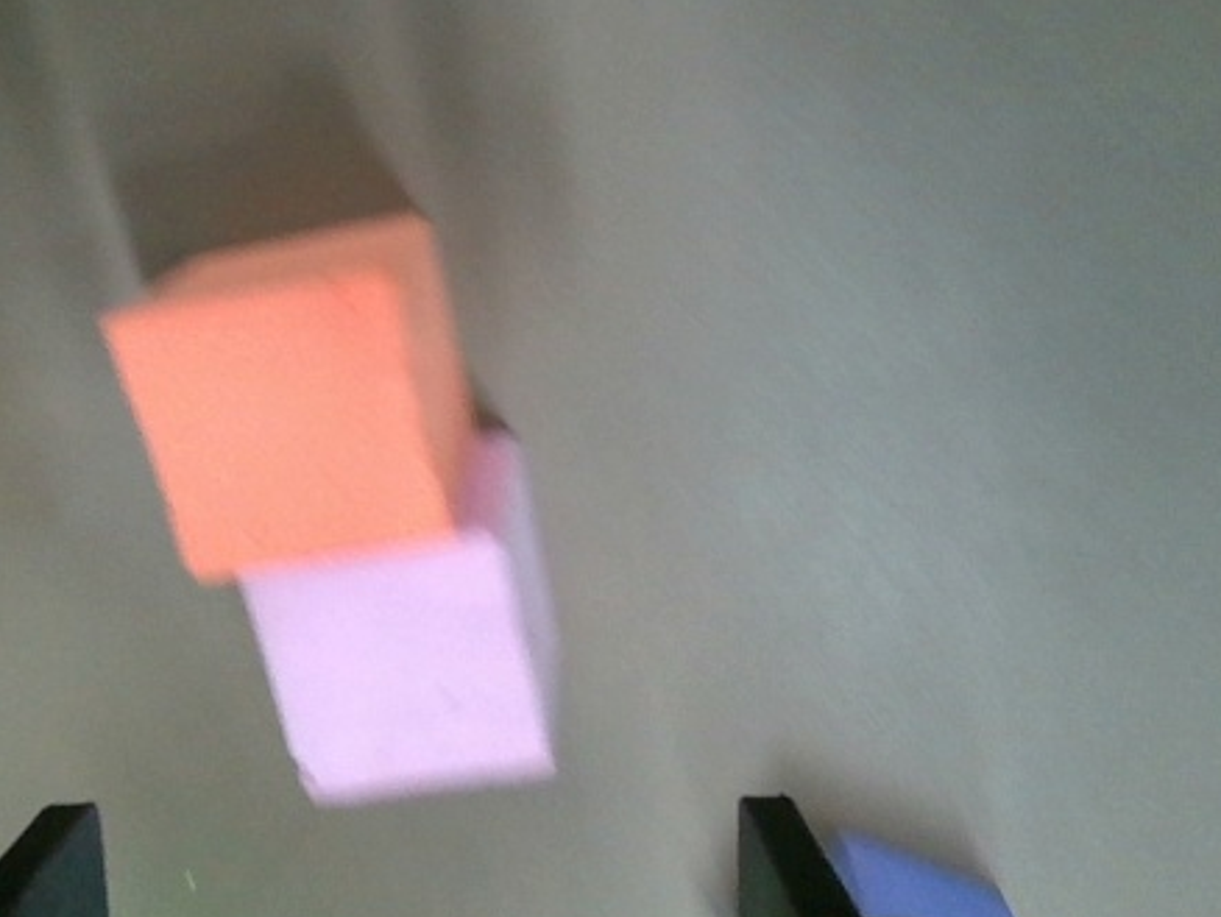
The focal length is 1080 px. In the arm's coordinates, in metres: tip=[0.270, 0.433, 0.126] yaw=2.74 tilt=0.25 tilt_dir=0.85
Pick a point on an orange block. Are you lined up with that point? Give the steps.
Orange block: pixel (294, 369)
Going straight down, the gripper lands at: (467, 579)
Gap right in the image ≈ -0.033 m
Gap up in the image ≈ 0.048 m
Image right, in the arm's axes = (cos(yaw), sin(yaw)) = (cos(2.74), sin(2.74)) = (-0.920, 0.391)
Image up, in the arm's axes = (-sin(yaw), cos(yaw)) = (-0.391, -0.920)
Move = gap right × image right + gap up × image up = -0.033 × (-0.920, 0.391) + 0.048 × (-0.391, -0.920) = (0.012, -0.057) m
New position = tip + move = (0.270, 0.433) + (0.012, -0.057) = (0.282, 0.376) m
Length of the move = √(0.012² + (-0.057)²) = 0.058 m
Lined up (within 0.02 m)? 0.058 ≥ 0.02, so no
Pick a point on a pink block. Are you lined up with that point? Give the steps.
Pink block: pixel (411, 656)
Going straight down, the gripper lands at: (467, 579)
Gap right in the image ≈ -0.013 m
Gap up in the image ≈ -0.021 m
Image right, in the arm's axes = (cos(yaw), sin(yaw)) = (cos(2.74), sin(2.74)) = (-0.920, 0.391)
Image up, in the arm's axes = (-sin(yaw), cos(yaw)) = (-0.391, -0.920)
Move = gap right × image right + gap up × image up = -0.013 × (-0.920, 0.391) + (-0.021) × (-0.391, -0.920) = (0.020, 0.014) m
New position = tip + move = (0.270, 0.433) + (0.020, 0.014) = (0.290, 0.447) m
Length of the move = √(0.020² + 0.014²) = 0.024 m
Lined up (within 0.02 m)? 0.024 ≥ 0.02, so no
